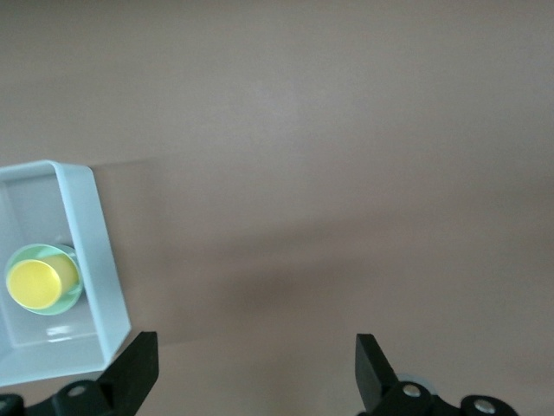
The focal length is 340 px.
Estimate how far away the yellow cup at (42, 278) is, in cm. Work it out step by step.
Physical size ≈ 7.6 cm
Endpoints: (39, 259), (47, 307)
Size in the image = √((47 − 39)² + (307 − 259)²) = 49 px
Depth = focal length × physical size ÷ size in the image = 340 × 7.6 ÷ 49 = 52.7 cm
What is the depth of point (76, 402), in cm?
9.7
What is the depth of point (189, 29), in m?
0.52
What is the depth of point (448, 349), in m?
0.63
